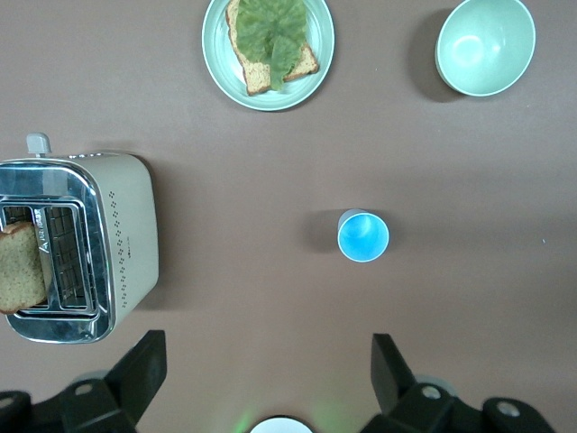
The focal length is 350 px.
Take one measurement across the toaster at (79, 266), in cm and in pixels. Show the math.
Real size ≈ 25.4 cm
Edges: (75, 154), (83, 342)
Size in pixels = √((83 − 75)² + (342 − 154)²) = 188 px
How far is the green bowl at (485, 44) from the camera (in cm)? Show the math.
Real size ≈ 13.4 cm
Edges: (436, 48), (534, 48)
Size in pixels = 534 − 436 = 98 px
Distance from the camera = focal length × real size ÷ size in pixels = 350 × 13.4 ÷ 98 = 47.9 cm
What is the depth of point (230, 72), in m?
0.546
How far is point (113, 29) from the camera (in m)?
0.544
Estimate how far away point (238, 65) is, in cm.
54.3
